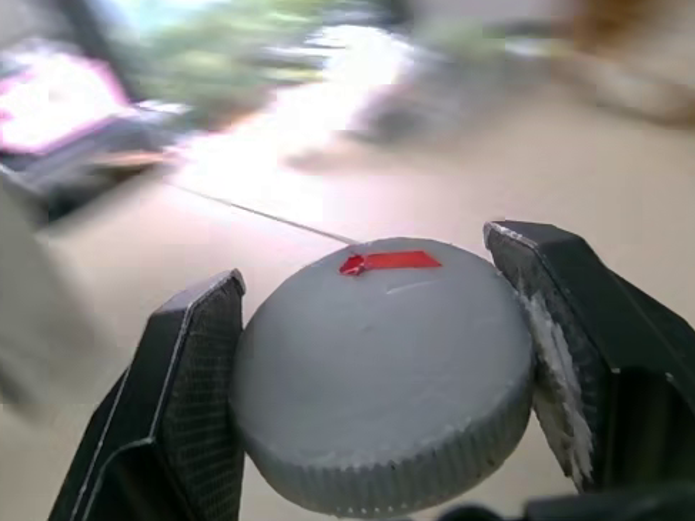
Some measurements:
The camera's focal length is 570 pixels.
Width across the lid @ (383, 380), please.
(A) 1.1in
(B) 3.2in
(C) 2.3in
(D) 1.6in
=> (D) 1.6in
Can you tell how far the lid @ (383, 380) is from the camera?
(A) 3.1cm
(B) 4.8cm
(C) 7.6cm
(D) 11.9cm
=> (C) 7.6cm
